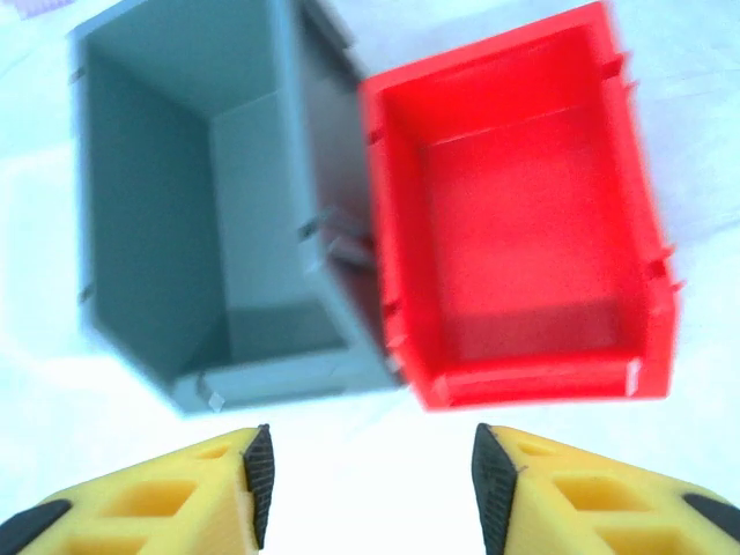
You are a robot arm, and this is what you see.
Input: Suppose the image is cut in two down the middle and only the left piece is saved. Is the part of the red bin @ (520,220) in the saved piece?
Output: no
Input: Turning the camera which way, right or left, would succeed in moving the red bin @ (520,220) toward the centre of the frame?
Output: right
